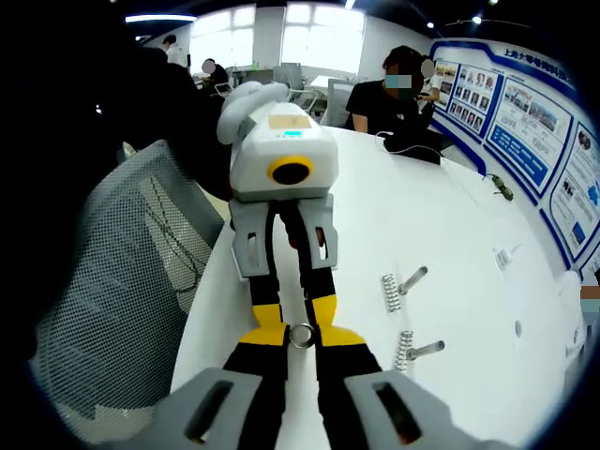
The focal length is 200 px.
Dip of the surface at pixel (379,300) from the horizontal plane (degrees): 0°
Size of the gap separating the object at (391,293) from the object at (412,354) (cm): 5.6 centimetres
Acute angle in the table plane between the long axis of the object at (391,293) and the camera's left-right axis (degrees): 88°
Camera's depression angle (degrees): 48°
